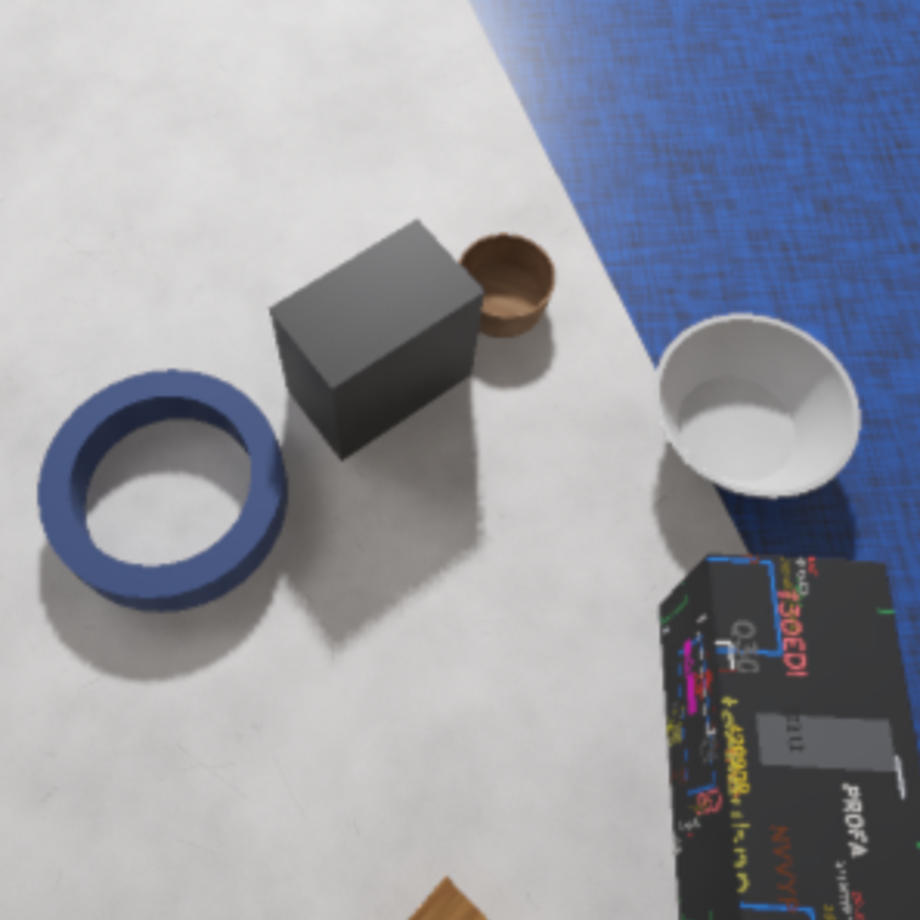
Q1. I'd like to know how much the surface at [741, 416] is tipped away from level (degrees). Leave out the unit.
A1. 0

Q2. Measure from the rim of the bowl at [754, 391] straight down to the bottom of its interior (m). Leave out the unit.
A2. 0.027

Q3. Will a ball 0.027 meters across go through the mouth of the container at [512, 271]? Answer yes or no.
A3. yes

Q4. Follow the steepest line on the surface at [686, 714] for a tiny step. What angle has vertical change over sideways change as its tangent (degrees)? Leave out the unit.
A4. 90

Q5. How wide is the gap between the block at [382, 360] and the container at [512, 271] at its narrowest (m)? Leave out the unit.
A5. 0.013

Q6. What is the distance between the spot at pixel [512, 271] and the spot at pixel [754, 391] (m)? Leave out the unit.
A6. 0.126

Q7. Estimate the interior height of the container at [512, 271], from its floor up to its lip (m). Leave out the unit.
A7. 0.020

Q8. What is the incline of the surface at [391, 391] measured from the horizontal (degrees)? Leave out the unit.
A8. 90

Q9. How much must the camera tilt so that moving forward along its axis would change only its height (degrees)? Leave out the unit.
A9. 23

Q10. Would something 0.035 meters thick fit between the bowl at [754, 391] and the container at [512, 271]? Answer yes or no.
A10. yes

